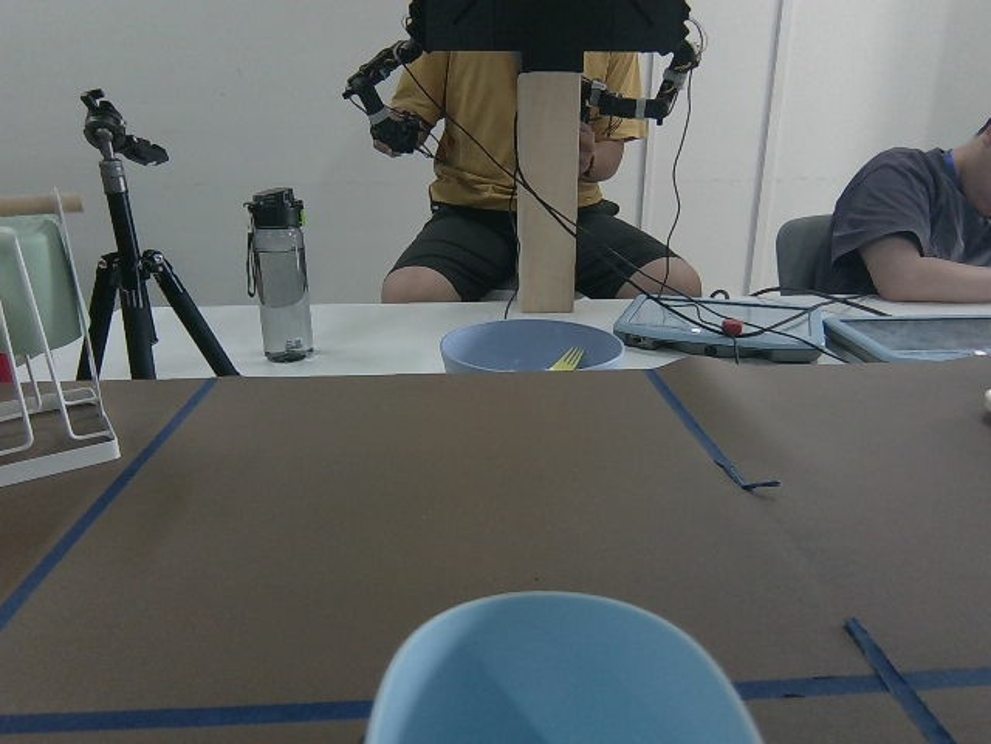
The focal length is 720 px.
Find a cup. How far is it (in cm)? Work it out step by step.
Location: (556, 676)
Edges: (389, 668), (719, 668)
Size in pixels = 719 - 389 = 330 px
Real size ~ 8.1 cm
Distance = focal length * real size / size in pixels = 720 * 8.1 / 330 = 17.7 cm
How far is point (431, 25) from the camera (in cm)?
110.3
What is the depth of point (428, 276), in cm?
138.0
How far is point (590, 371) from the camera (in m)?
0.671
